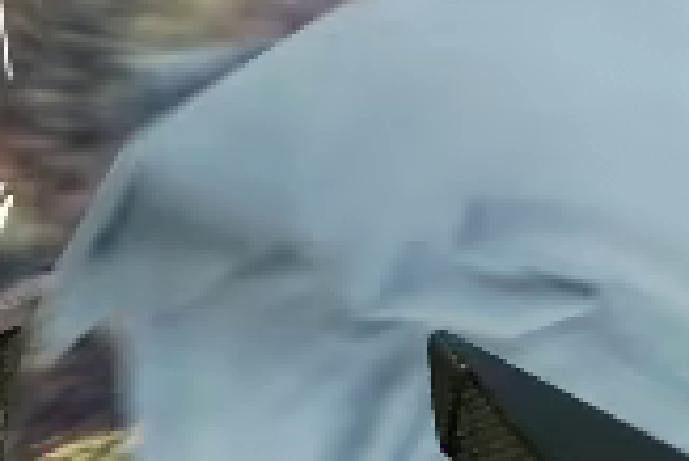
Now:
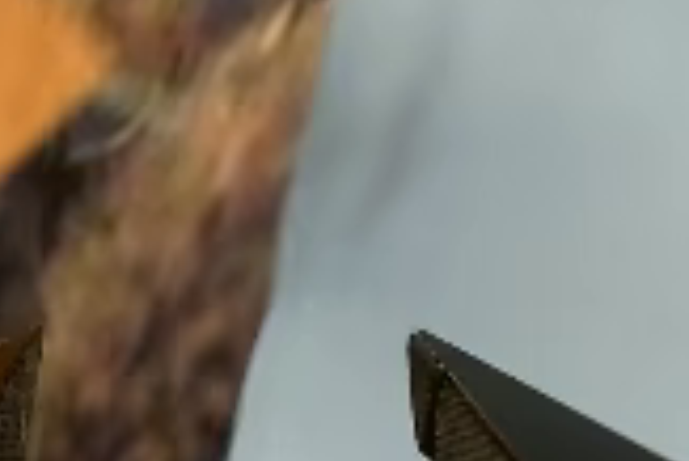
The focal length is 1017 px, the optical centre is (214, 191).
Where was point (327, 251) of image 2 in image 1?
out of view
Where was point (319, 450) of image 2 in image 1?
out of view
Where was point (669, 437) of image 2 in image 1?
out of view
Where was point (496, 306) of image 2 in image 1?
out of view
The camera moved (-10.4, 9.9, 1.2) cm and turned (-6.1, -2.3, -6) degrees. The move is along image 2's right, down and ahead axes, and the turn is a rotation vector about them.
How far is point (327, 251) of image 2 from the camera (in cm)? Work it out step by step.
Match in image 1: out of view, so can't triangulate
Estimated depth ≈ 32.8 cm
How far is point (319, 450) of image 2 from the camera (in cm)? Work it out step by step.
Match in image 1: out of view, so can't triangulate
Estimated depth ≈ 35.5 cm
